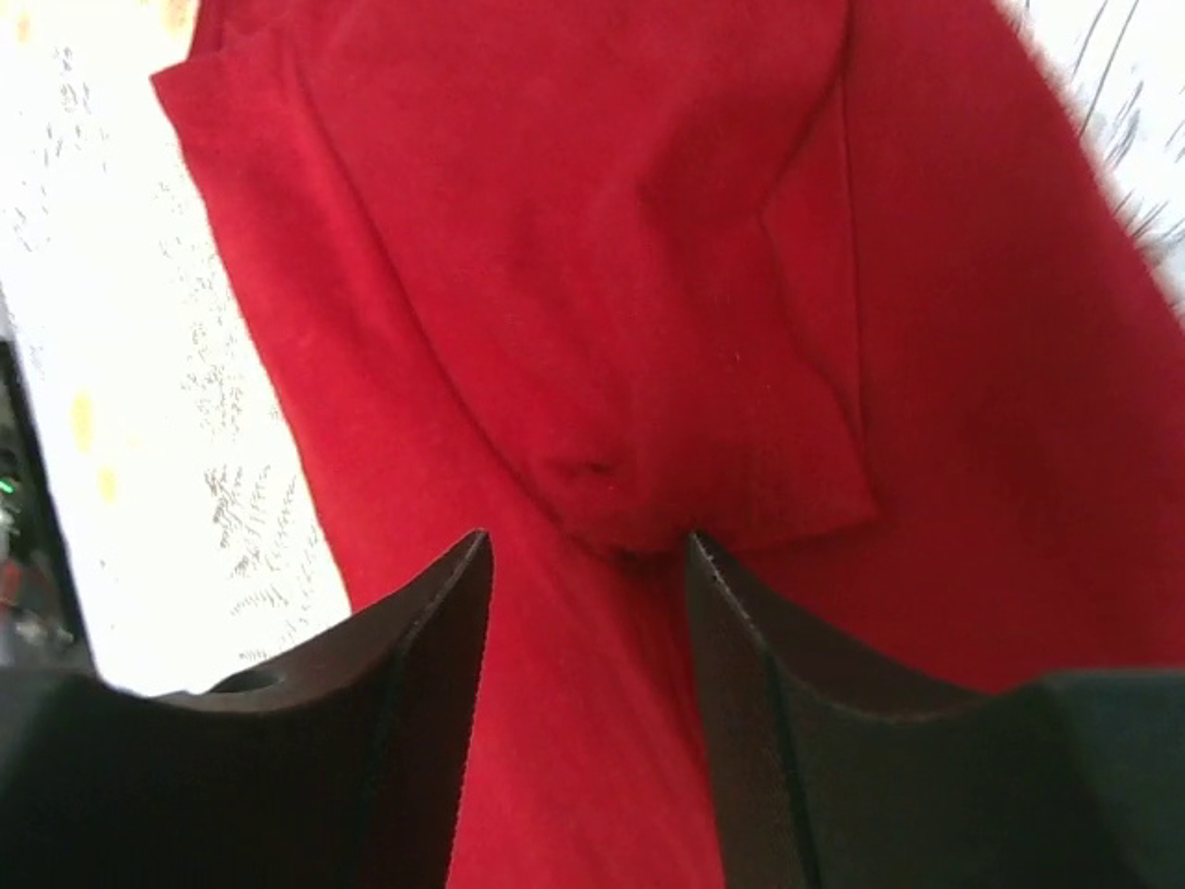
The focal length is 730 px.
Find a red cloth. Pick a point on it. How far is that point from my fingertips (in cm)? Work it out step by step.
Where the fingertips would meet: pixel (586, 546), depth ≈ 14.9 cm
Red cloth: pixel (639, 338), depth ≈ 14.9 cm
Ahead = object depth − fingertip depth = 14.9 − 14.9 = 0.0 cm
Right of the fingertips ≈ 1.1 cm
Down from the fingertips ≈ -4.3 cm
Total distance = √(ahead² + right² + down²) = √(0.0² + 1.1² + (-4.3)²) = 4.4 cm
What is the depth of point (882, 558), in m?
0.14
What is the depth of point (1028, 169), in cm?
12.6
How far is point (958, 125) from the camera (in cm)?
13.1
